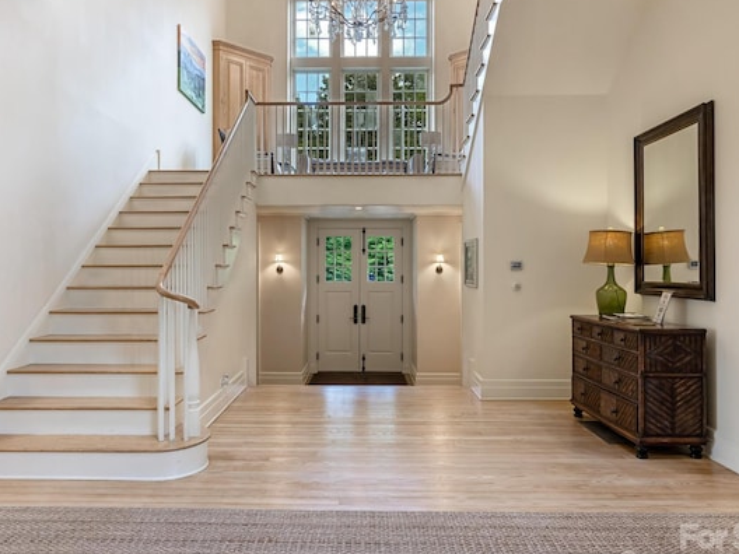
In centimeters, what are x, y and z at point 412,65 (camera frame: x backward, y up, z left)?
(-936, 381, -77)

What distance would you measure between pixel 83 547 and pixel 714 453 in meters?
3.87

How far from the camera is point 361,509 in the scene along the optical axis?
2862 millimetres

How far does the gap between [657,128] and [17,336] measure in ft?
17.1

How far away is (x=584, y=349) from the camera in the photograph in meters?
4.50

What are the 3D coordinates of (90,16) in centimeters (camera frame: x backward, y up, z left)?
(-488, 243, 259)

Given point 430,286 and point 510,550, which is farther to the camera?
point 430,286

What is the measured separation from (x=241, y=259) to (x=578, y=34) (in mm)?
4002

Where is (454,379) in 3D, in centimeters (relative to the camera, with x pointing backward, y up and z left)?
(-757, -148, -122)

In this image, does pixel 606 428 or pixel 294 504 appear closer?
pixel 294 504

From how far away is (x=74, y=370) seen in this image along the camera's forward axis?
383cm

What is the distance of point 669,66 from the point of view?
4.14 m

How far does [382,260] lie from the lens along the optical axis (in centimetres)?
844

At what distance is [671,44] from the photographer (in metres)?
4.11

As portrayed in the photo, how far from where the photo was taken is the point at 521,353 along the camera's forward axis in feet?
17.6

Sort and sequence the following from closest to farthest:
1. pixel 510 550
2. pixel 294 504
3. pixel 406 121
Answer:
1. pixel 510 550
2. pixel 294 504
3. pixel 406 121

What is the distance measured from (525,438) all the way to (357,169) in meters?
4.30

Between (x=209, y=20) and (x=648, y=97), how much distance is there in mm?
6779

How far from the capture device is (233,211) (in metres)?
5.30

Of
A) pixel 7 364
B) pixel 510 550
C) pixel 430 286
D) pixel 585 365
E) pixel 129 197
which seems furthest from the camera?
pixel 430 286

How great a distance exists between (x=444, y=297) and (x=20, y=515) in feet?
18.5

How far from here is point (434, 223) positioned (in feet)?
24.6

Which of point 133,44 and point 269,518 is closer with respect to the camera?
point 269,518
